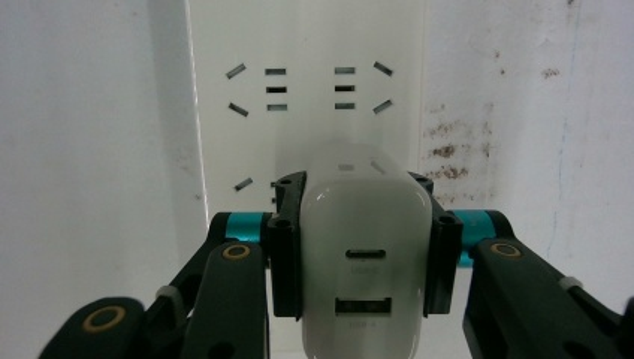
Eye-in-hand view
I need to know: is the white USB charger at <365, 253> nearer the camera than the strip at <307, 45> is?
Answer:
yes
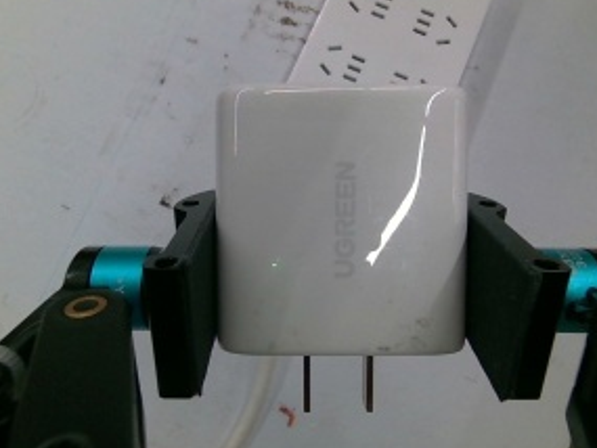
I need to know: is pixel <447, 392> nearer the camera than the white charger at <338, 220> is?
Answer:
no
